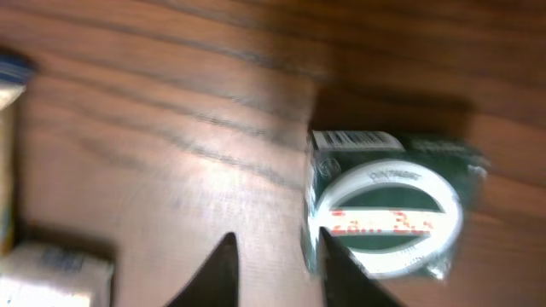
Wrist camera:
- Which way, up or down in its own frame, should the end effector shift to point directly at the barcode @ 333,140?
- You'd move up.
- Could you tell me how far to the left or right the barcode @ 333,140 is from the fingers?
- About 2.5 centimeters right.
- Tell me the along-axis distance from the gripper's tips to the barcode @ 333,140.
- 3.1 centimeters more.
